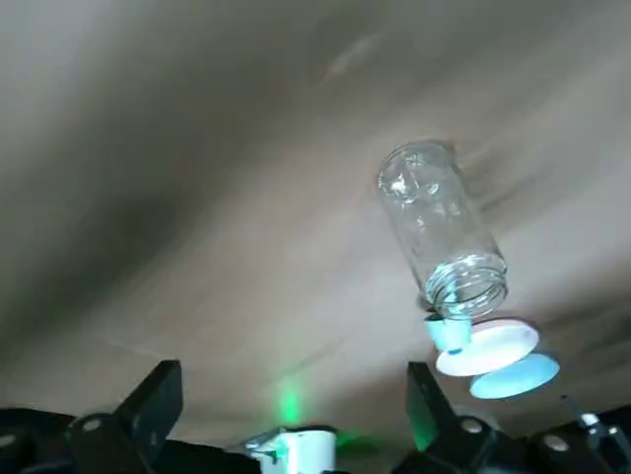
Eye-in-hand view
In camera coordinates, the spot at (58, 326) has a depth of 51.9 cm.
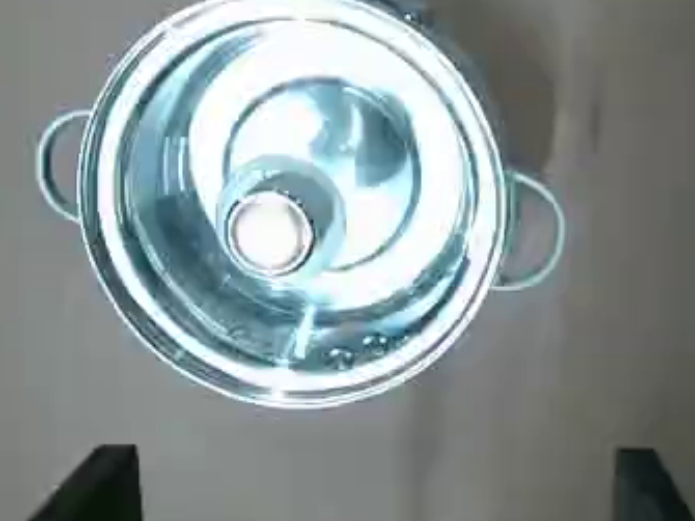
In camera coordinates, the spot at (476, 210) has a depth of 46.1 cm.
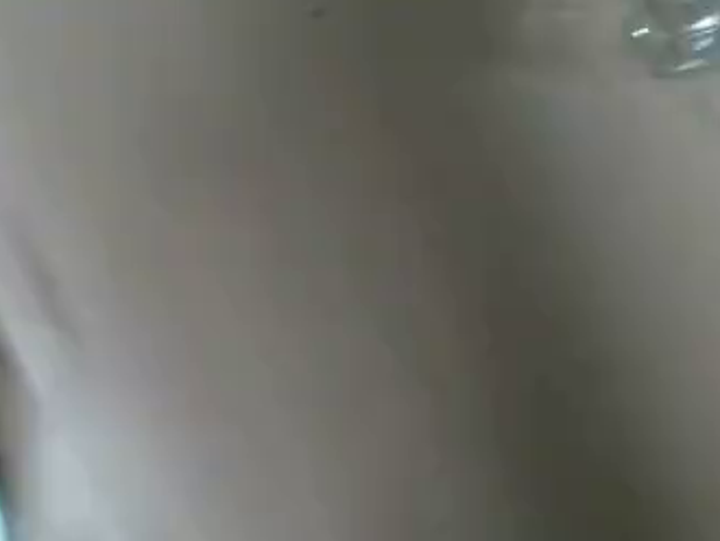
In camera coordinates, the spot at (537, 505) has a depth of 46.4 cm.
